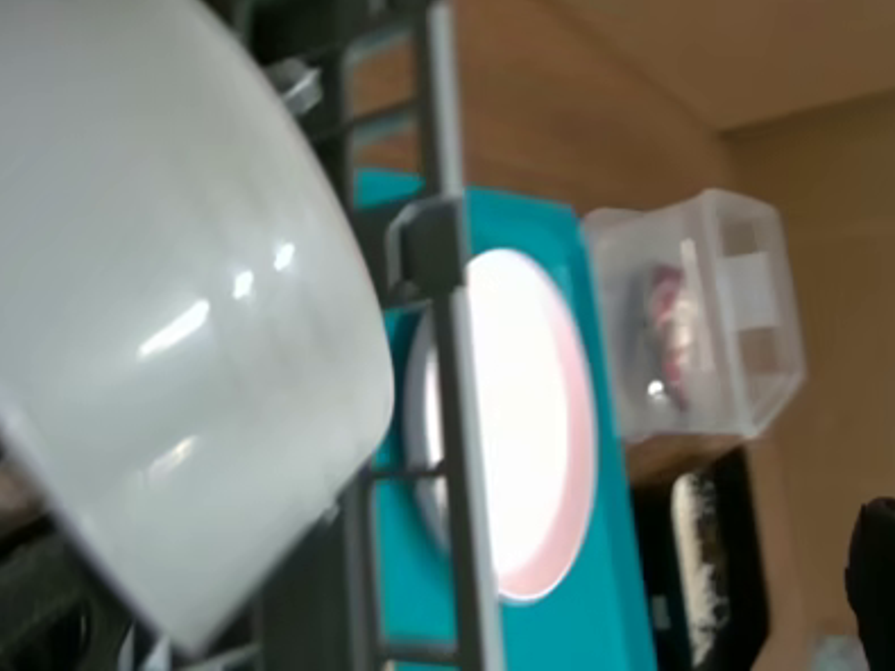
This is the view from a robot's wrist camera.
Operator: Is the white plate at 531,366 inside 300 millimeters of the manipulator's finger tips?
Robot: No
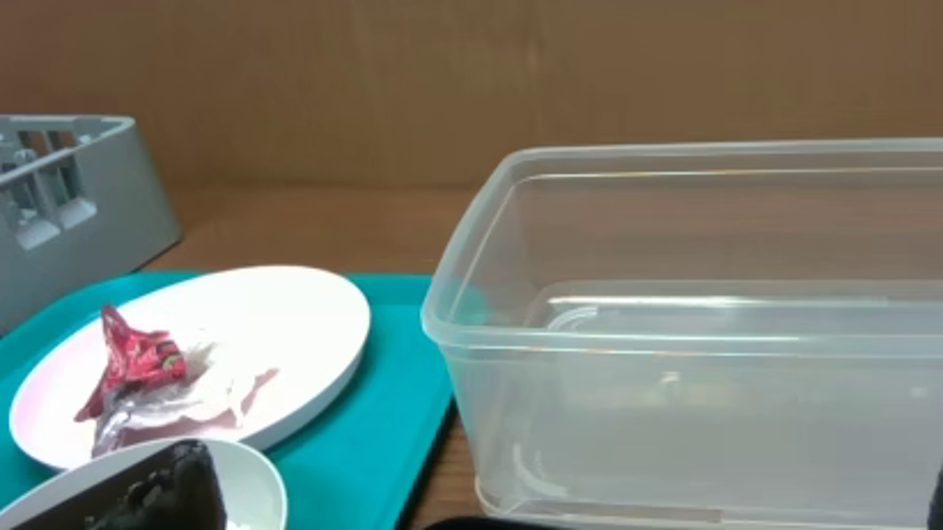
Operator: Is the white plate at 281,313 inside 700 millimeters of the manipulator's finger tips?
Robot: Yes
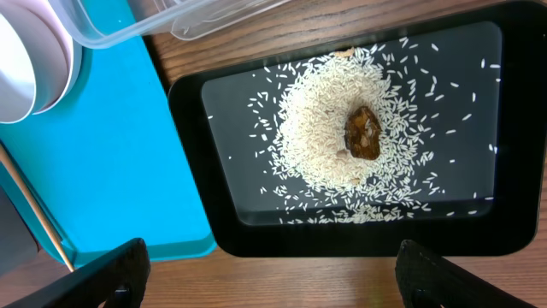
Operator: Is the white bowl at 32,62 inside 100 millimeters of the manipulator's finger tips?
Robot: No
